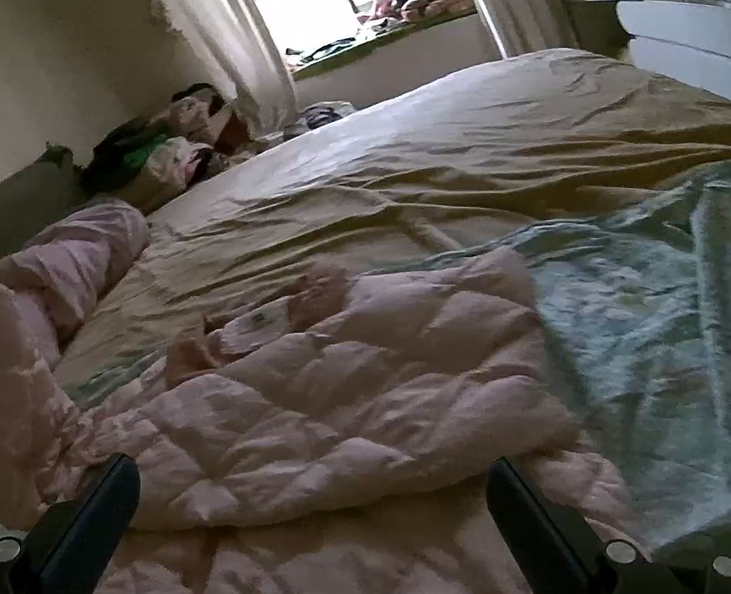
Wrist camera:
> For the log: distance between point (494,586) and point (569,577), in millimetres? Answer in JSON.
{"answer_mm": 130}
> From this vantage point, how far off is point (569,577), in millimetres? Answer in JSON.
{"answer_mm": 63}
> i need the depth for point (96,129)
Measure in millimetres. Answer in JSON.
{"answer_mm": 2133}
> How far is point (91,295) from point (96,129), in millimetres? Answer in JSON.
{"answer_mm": 1815}
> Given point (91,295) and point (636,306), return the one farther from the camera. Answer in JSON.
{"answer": "point (91,295)"}
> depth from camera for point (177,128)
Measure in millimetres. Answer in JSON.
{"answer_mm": 1869}
